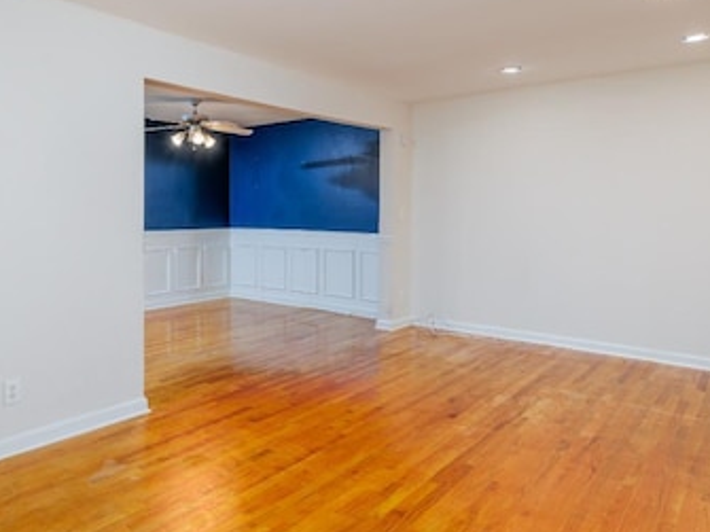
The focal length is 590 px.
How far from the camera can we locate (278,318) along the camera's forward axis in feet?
23.8

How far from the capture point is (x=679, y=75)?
207 inches

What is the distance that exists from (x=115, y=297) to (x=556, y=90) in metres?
4.50

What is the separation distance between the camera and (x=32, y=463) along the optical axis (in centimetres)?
305

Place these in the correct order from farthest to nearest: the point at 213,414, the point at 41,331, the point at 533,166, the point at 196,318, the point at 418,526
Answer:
the point at 196,318 → the point at 533,166 → the point at 213,414 → the point at 41,331 → the point at 418,526

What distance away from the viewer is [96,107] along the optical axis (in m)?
3.37

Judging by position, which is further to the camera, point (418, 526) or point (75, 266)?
point (75, 266)

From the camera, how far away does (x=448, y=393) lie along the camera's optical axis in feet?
15.0

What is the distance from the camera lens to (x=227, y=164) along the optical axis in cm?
880

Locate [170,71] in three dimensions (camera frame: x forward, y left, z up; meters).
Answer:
(3.80, 1.26, 1.33)

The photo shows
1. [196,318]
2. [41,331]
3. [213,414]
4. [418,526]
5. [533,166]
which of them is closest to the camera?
[418,526]

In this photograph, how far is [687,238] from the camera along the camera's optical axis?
17.6 feet

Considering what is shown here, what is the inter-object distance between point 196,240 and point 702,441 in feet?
21.1

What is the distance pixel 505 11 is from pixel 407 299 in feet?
12.6

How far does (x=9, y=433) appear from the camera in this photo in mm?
3112

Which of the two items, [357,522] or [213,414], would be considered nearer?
[357,522]

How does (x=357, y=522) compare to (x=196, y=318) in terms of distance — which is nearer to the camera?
(x=357, y=522)

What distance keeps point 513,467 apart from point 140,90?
3140 mm

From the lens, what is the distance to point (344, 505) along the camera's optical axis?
2843 mm

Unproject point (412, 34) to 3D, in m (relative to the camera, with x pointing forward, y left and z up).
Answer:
(4.05, -0.38, 1.61)

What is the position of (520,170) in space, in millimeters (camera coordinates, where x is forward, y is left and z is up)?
(6102, -1612, 981)

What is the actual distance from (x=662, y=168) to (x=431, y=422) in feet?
10.5

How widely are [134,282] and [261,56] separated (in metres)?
2.02
